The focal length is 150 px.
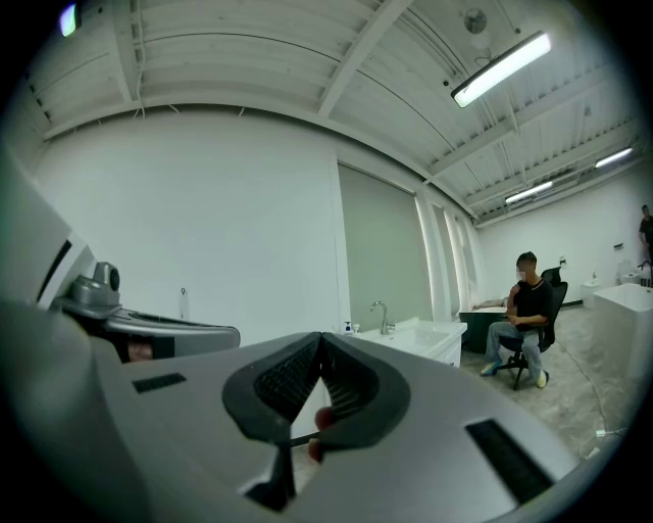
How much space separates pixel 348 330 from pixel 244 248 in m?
0.812

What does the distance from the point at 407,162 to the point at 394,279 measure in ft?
4.920

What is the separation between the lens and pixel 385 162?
65.92 inches

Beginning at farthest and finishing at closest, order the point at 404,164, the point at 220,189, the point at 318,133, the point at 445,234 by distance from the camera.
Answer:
the point at 445,234 > the point at 404,164 > the point at 318,133 > the point at 220,189

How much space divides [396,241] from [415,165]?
1.109m

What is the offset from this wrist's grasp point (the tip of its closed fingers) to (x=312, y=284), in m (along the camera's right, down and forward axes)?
(-0.081, 0.105, 0.870)

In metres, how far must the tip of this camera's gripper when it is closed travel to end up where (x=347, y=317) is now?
0.989

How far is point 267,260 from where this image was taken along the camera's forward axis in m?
0.895

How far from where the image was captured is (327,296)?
997mm

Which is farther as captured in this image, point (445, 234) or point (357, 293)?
point (445, 234)

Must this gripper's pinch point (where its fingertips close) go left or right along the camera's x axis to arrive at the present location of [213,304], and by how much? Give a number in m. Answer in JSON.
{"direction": "left", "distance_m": 0.614}

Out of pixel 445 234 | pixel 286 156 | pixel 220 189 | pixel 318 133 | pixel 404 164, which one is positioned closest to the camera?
pixel 220 189

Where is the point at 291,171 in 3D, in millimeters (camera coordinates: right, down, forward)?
(-274, -691, 1091)

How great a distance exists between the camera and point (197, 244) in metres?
0.745

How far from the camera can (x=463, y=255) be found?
2281mm

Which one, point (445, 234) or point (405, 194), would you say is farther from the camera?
point (445, 234)

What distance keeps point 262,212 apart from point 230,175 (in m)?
0.381

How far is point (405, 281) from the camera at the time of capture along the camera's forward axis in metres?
1.642

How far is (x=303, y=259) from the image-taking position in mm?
987

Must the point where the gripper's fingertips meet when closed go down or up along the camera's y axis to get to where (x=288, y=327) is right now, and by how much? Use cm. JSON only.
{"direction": "down", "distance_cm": 34.7}

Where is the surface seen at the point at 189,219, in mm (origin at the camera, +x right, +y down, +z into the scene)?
(-835, -247, 740)

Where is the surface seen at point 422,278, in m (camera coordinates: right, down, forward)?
(1.257, 0.242, 1.813)

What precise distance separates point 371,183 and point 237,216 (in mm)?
1550

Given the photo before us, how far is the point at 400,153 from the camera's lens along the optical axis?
1.540m

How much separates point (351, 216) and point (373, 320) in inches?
40.09

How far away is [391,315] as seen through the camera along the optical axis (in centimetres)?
145.3

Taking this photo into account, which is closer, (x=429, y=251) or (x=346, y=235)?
(x=346, y=235)
